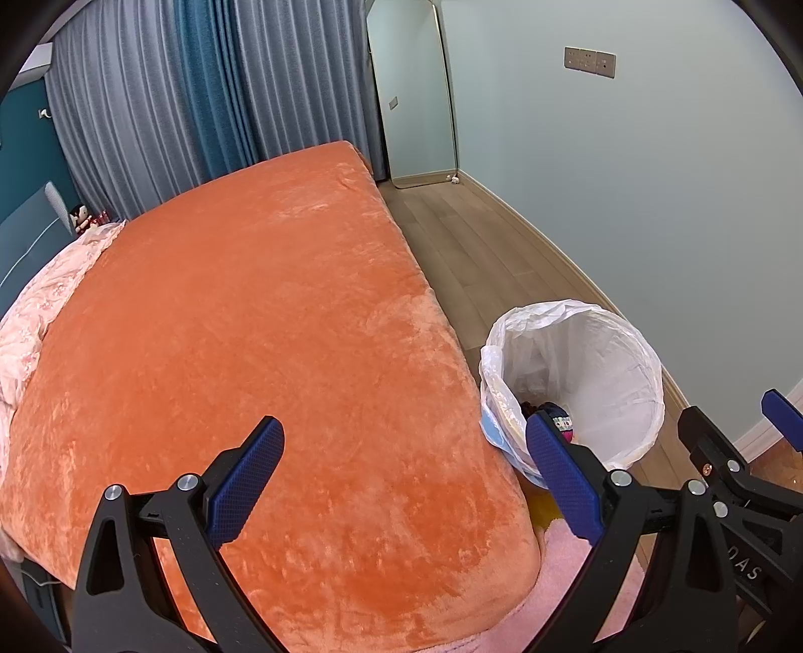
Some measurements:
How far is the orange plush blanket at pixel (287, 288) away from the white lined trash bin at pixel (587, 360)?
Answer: about 54.3 cm
